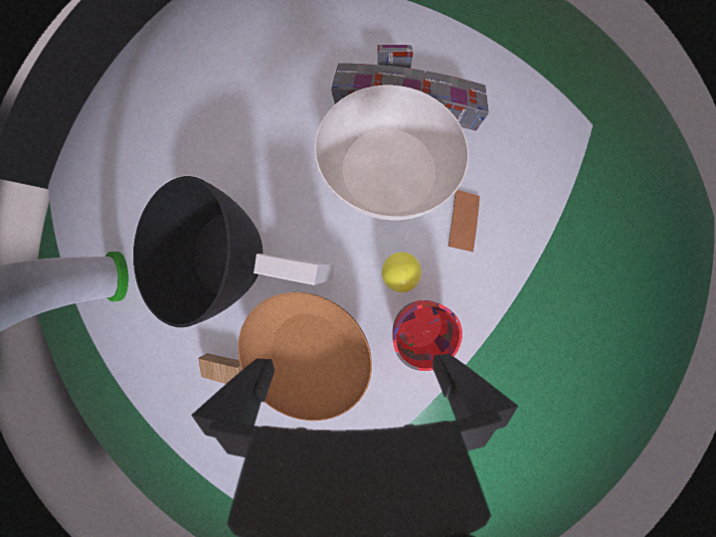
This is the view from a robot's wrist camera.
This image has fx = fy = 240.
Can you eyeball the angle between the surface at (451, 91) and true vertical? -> 90 deg.
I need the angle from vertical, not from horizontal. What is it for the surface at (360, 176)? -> 90 deg.
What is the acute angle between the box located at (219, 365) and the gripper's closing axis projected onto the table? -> 3 deg.
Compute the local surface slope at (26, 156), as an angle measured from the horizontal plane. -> 90 deg.
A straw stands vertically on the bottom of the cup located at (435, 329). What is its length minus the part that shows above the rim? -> 0.05 m.
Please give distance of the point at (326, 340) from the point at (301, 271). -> 0.11 m.
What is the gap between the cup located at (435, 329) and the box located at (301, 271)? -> 0.07 m.
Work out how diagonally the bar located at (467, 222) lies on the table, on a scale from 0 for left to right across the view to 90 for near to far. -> 79 deg.
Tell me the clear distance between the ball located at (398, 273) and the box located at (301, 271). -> 0.05 m.
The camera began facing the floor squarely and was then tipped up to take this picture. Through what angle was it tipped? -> 4 deg.
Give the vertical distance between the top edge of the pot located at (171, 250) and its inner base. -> 0.09 m.
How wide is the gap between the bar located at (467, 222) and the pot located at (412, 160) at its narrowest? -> 0.02 m.
